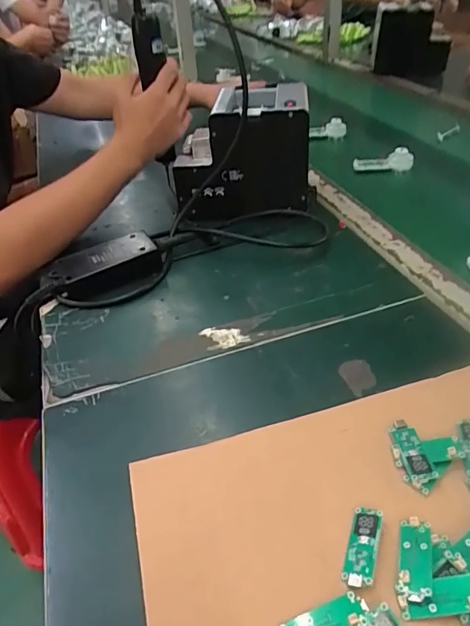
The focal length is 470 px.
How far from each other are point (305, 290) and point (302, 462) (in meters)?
0.220

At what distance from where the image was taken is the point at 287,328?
1.571 feet

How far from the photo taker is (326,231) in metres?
0.598

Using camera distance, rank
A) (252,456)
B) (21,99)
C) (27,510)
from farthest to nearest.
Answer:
1. (27,510)
2. (21,99)
3. (252,456)

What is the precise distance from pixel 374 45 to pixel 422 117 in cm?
32.4

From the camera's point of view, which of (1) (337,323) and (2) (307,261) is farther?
(2) (307,261)

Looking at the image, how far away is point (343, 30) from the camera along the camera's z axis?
62.76 inches

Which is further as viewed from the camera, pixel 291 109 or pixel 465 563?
pixel 291 109

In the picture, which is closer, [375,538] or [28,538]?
[375,538]

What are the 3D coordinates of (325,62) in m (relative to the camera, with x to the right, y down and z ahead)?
(0.271, -0.753, 1.411)

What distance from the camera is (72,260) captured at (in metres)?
0.542

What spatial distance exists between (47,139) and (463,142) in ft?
2.687

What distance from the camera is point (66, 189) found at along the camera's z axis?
611 millimetres

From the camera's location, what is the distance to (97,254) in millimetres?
541

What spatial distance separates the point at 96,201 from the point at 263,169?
23.1 centimetres

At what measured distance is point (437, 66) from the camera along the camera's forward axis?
119.7 centimetres

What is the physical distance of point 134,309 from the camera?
518mm

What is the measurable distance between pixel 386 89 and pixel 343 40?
23.60 inches

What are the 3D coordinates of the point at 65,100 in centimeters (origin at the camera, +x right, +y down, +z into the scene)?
(-32.5, -40.8, 90.2)

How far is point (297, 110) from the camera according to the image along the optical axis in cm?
56.9

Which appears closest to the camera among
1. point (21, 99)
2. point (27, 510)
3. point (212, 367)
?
point (212, 367)

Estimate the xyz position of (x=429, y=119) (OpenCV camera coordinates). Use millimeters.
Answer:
(437, -434, 1055)

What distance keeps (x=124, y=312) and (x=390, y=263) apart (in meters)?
0.314
